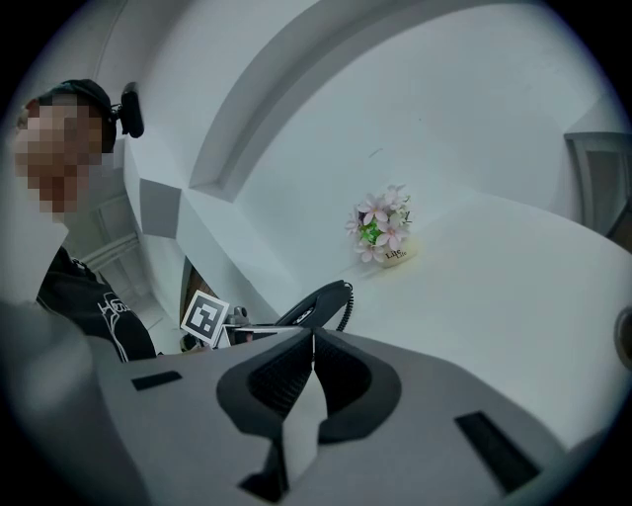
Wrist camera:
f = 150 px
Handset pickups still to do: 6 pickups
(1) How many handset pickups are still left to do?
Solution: There are 6 pickups left to do.
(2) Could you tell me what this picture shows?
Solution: A fisheye view over a gripper shows a small pot of pink flowers on a white surface, a black handset with a coiled cord, a black-and-white square marker, and a person wearing dark headgear on the left.
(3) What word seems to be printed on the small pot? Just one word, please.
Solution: Life
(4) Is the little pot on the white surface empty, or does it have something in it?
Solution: It is filled with flowers.
(5) Find the real distance, not the image one, between point 255,299 and the handset @ 317,299.
Solution: 437 millimetres.
